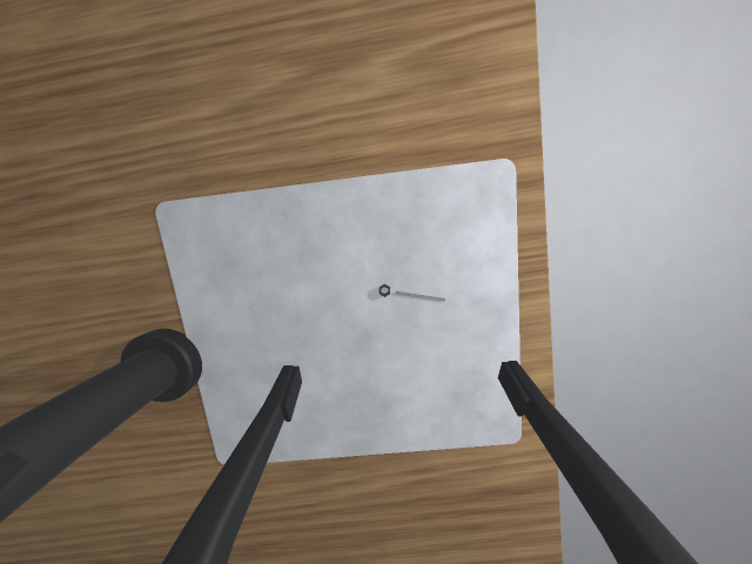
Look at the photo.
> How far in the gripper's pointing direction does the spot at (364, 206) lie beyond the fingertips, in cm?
It's 23 cm.
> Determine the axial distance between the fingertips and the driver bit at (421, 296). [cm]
Estimated 19 cm.
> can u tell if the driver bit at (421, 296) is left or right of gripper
Right!
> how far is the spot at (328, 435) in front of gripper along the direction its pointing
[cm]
About 14 cm, forward only.
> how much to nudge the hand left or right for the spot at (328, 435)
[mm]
Approximately 72 mm to the left.
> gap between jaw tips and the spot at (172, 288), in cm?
About 34 cm from the spot at (172, 288).
